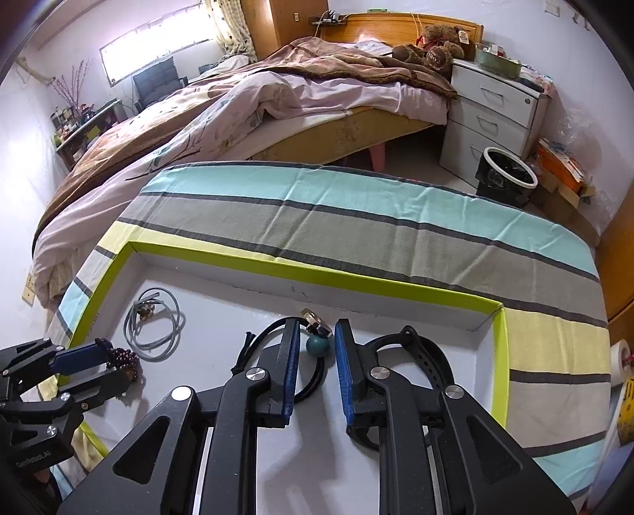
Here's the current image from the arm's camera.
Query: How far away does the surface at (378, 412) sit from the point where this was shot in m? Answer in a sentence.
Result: Judging by eye, the surface at (378, 412) is 0.065 m from the camera.
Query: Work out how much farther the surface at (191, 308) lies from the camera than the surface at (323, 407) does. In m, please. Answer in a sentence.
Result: Compared with the surface at (323, 407), the surface at (191, 308) is farther from the lens by 0.043 m.
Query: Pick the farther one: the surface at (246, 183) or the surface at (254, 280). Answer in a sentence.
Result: Looking at the surface at (246, 183) and the surface at (254, 280), the one further back is the surface at (246, 183).
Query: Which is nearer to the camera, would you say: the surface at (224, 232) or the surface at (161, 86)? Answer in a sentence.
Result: Between the surface at (224, 232) and the surface at (161, 86), the one more in the foreground is the surface at (224, 232).
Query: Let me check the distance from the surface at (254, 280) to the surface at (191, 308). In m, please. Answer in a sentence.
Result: The straight-line distance between the surface at (254, 280) and the surface at (191, 308) is 0.055 m.
